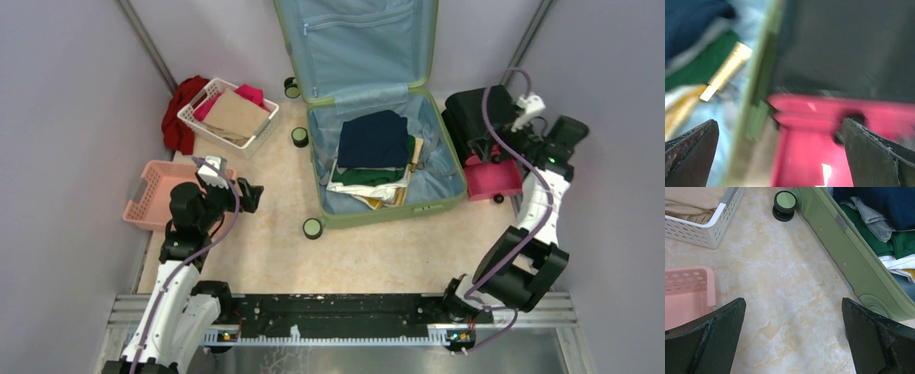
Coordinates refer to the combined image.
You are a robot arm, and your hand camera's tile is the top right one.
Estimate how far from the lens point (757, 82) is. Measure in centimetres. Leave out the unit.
29.8
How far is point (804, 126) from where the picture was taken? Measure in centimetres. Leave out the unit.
29.7
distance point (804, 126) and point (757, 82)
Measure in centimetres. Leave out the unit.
9.0
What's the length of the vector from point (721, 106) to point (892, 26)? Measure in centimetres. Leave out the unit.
28.4
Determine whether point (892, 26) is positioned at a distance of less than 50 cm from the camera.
yes
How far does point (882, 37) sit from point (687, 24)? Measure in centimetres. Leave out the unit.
28.3
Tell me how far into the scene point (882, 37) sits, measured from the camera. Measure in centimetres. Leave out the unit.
23.8
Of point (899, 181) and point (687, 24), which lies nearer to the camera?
point (899, 181)
